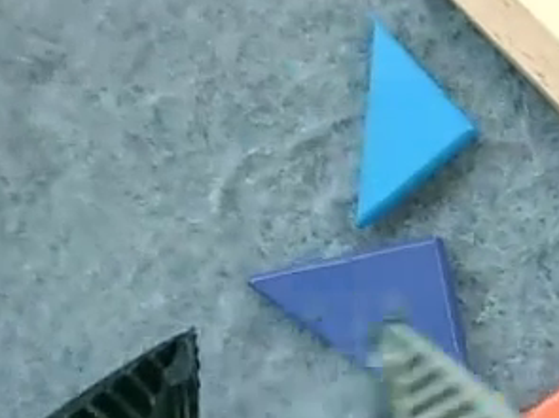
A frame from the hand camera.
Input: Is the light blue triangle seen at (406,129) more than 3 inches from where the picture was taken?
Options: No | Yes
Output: Yes
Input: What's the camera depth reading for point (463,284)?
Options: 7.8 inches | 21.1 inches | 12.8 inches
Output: 7.8 inches
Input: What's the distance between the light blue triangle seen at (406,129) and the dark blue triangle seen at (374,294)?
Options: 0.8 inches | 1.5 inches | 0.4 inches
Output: 1.5 inches
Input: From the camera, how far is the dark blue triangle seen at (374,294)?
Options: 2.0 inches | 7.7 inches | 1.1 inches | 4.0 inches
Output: 7.7 inches
